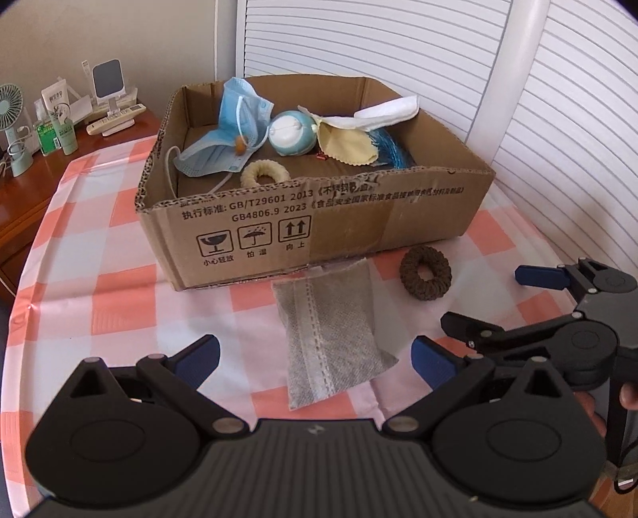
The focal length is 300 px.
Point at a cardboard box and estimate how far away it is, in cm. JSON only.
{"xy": [335, 209], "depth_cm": 17.4}
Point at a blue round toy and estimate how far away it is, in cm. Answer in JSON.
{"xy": [293, 130], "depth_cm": 24.5}
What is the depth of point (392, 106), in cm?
28.1
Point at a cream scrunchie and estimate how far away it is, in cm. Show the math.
Position in the image: (260, 168)
Edge pixels: (241, 176), (285, 168)
Span in the image = sqrt((285 - 241)**2 + (176 - 168)**2) = 45 px
True span ~ 3.7 cm
Depth = focal length * true span / span in the image = 300 * 3.7 / 45 = 24.7 cm
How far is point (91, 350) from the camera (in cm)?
15.4
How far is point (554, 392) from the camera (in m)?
0.061
